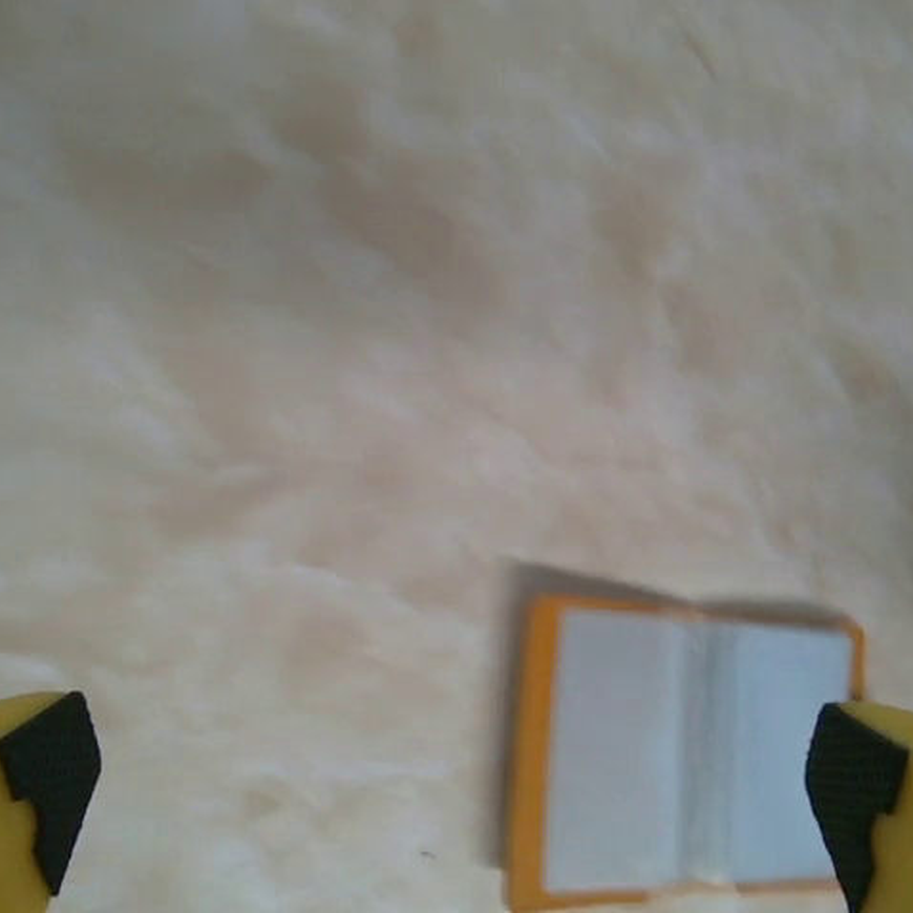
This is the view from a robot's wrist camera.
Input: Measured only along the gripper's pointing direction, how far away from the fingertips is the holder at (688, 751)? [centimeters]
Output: 13.1 centimeters.
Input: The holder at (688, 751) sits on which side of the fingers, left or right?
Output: Right.
